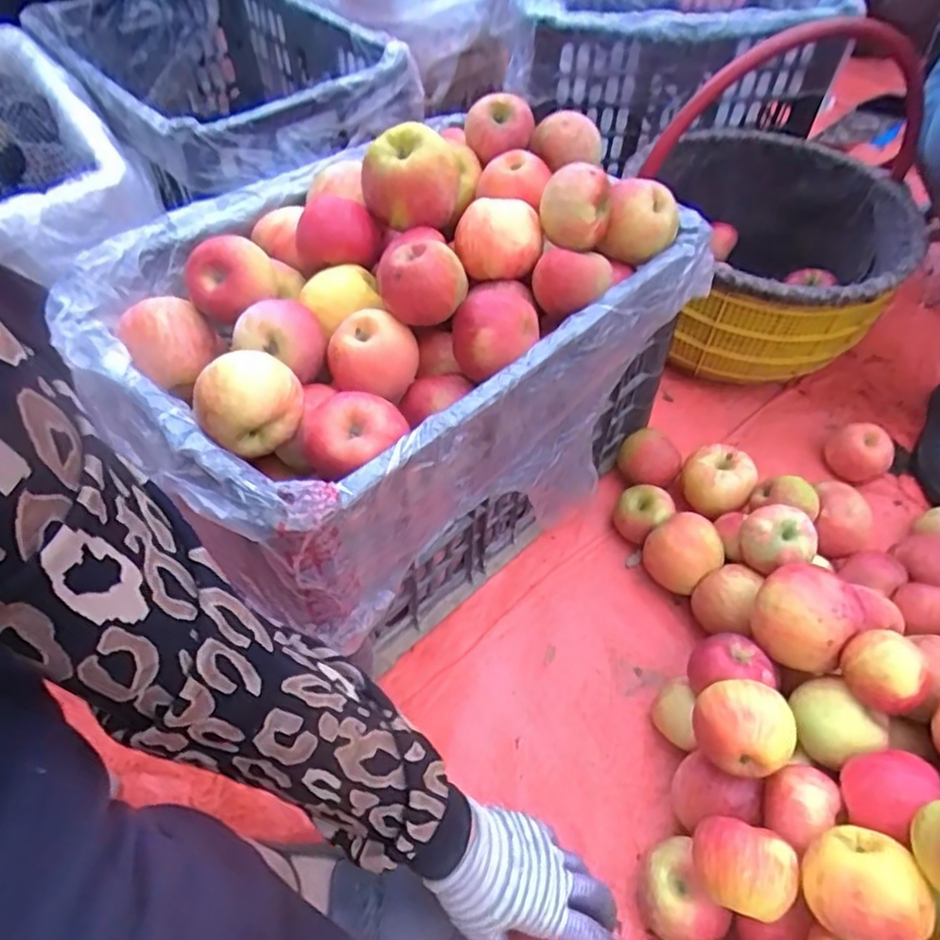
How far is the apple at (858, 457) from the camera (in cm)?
79.9
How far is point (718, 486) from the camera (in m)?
0.721
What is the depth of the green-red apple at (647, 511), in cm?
74.2
